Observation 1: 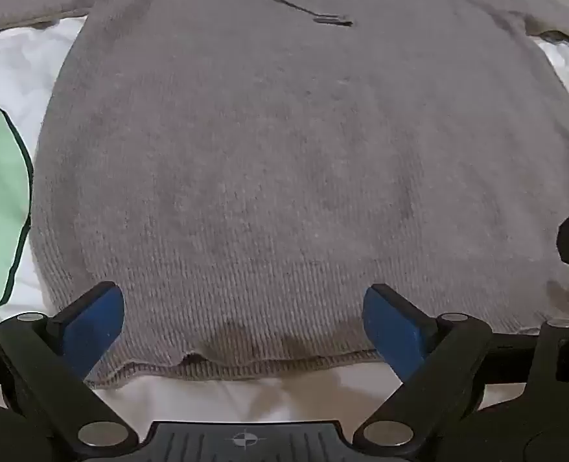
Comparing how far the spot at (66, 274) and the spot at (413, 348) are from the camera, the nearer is the spot at (413, 348).
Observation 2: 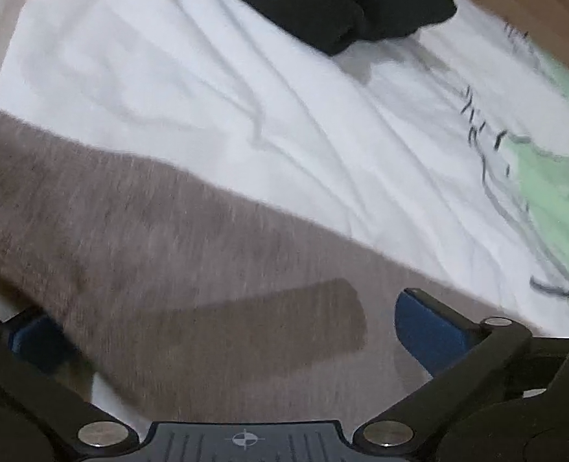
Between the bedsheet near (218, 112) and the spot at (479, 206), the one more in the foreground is the bedsheet near (218, 112).
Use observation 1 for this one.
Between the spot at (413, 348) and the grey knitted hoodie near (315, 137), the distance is 7.9 inches.
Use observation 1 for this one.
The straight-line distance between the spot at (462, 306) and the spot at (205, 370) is 5.3 inches.
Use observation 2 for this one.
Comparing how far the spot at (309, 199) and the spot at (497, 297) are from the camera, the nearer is the spot at (309, 199).
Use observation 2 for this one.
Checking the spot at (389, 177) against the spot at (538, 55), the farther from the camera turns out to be the spot at (538, 55).
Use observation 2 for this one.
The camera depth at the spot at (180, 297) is 5.4 inches.
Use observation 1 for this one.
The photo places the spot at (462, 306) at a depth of 9.5 inches.
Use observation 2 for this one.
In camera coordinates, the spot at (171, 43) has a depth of 8.5 inches.
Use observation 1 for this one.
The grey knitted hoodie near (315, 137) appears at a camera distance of 11.5 inches.
